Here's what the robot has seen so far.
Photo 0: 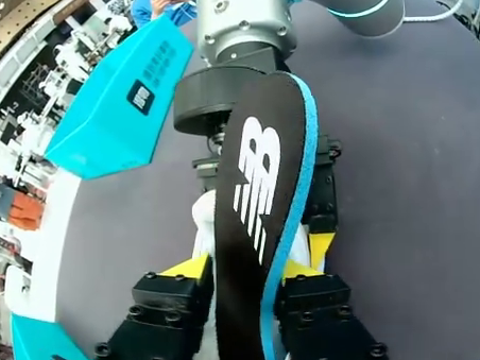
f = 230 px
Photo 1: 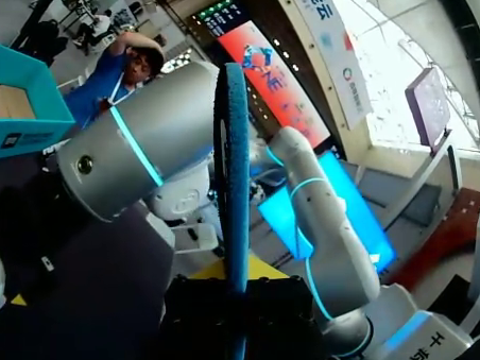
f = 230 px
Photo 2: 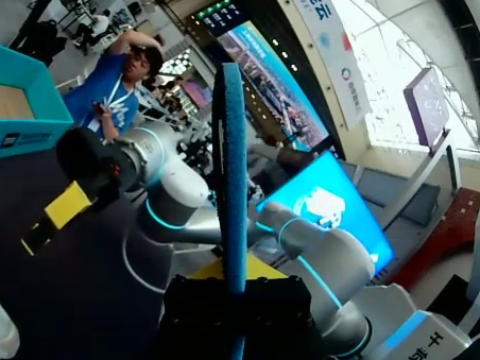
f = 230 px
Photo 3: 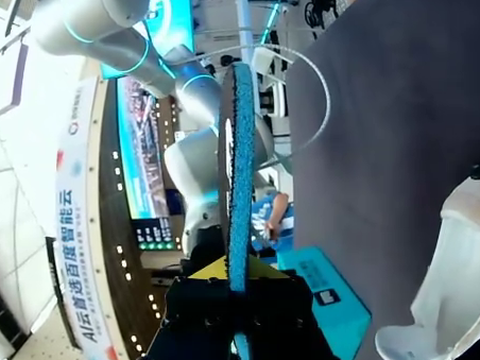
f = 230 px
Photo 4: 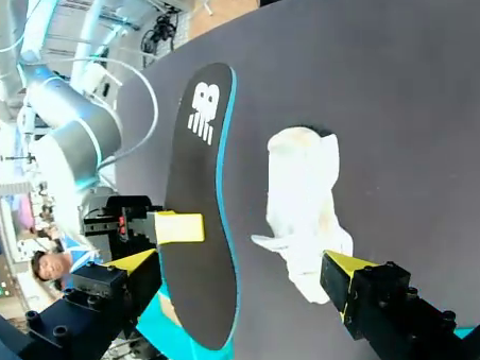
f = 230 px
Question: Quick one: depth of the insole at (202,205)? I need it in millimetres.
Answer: 172mm.

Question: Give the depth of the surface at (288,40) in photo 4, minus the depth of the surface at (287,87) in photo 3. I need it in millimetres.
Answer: -517mm.

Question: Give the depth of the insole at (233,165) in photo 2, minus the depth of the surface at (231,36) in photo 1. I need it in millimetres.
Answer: -6585mm.

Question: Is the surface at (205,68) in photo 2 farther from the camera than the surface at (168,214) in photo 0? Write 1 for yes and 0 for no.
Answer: 1

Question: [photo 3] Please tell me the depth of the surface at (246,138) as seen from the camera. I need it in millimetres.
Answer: 69mm.

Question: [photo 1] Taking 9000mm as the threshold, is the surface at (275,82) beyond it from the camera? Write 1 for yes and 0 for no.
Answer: 0

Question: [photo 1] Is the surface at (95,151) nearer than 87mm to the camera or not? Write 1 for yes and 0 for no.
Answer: 0

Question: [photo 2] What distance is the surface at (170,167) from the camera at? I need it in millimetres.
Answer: 405mm.

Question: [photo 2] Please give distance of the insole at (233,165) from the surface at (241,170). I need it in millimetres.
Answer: 3mm.

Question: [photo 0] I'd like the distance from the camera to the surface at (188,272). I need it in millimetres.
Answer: 96mm.

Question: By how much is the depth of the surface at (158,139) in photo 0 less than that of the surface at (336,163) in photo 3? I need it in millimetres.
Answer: 136mm.

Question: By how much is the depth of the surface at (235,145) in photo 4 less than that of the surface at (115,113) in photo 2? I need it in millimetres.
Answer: 742mm.

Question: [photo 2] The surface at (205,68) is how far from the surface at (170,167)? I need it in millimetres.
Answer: 7615mm.

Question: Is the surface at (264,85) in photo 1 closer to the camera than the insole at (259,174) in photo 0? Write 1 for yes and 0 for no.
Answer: 0

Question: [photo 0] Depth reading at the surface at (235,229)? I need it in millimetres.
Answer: 94mm.

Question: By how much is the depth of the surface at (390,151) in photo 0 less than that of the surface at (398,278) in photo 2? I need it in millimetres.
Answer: 1478mm.

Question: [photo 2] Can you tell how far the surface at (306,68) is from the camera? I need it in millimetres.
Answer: 6622mm.

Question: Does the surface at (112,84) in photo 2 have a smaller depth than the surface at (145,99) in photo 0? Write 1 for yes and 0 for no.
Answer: 0

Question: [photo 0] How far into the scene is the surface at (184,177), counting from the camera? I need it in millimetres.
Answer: 322mm.

